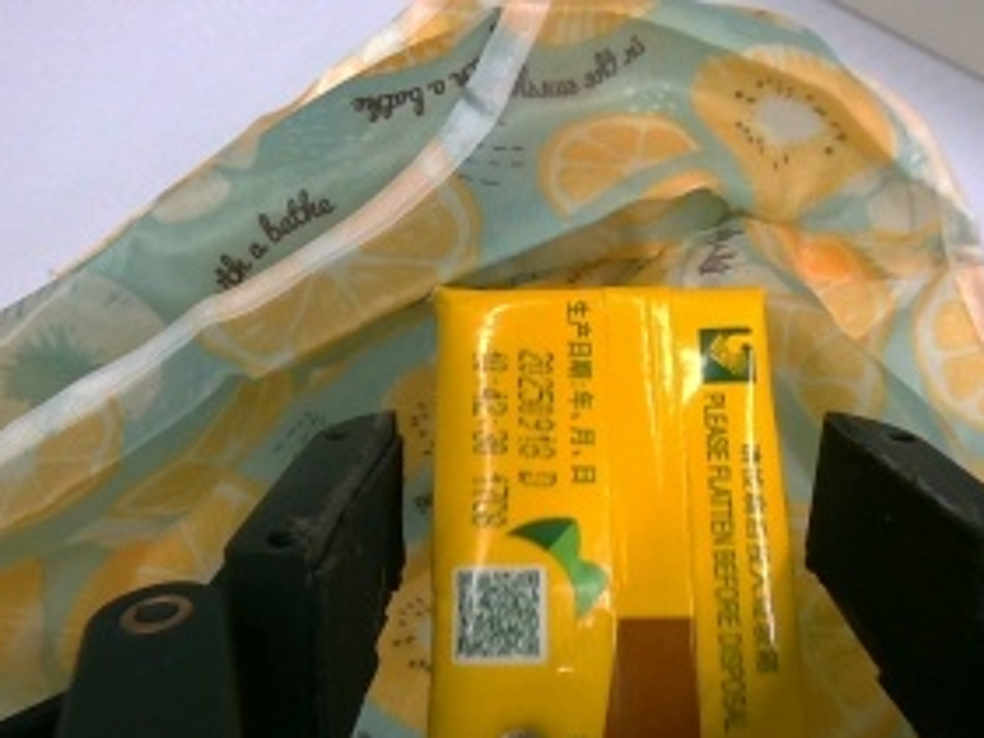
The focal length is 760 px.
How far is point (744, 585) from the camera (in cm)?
7.0
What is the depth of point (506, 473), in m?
0.07
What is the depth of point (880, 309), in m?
0.17
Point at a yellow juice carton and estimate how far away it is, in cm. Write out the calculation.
Position in the image: (618, 718)
Edge pixels: (435, 563), (786, 563)
Apparent size = 786 - 435 = 351 px
True size: about 3.2 cm
Depth = focal length * true size / apparent size = 760 * 3.2 / 351 = 6.9 cm
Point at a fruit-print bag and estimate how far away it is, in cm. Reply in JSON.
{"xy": [628, 141], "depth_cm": 14.4}
